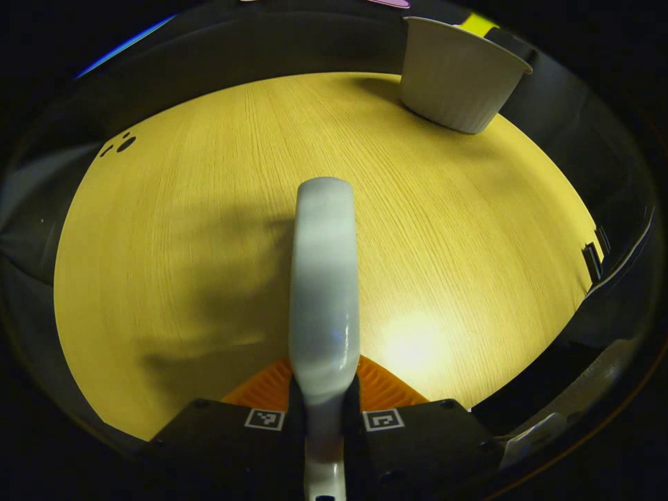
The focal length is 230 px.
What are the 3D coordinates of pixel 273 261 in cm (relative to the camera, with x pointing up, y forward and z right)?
(-1.0, 16.9, -4.8)

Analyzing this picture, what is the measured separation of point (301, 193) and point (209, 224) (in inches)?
4.14

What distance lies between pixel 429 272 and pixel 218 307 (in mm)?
174

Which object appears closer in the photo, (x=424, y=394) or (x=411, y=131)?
(x=424, y=394)

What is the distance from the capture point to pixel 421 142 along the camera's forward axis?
0.769 ft

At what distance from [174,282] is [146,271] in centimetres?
4.2

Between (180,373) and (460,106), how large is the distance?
46.4 cm

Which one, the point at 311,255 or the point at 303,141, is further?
the point at 303,141

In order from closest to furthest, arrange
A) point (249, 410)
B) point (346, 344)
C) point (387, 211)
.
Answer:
point (249, 410) → point (346, 344) → point (387, 211)

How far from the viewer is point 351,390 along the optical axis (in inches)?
3.52

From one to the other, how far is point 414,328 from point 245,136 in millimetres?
293

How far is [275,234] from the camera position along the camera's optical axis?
0.584ft

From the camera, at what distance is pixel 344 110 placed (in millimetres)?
256

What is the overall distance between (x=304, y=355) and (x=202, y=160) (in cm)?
25.5

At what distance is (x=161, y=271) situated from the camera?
0.524ft

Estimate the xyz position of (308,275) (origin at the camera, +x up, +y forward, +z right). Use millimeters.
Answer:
(-14, 109, -13)

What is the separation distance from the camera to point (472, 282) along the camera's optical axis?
0.554 ft

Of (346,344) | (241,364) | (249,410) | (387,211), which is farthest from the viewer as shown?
(387,211)

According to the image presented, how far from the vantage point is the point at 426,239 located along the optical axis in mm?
183

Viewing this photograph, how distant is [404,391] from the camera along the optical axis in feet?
0.278

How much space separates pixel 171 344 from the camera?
0.135 meters

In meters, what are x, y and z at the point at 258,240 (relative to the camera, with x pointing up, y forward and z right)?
(0.010, 0.175, -0.062)
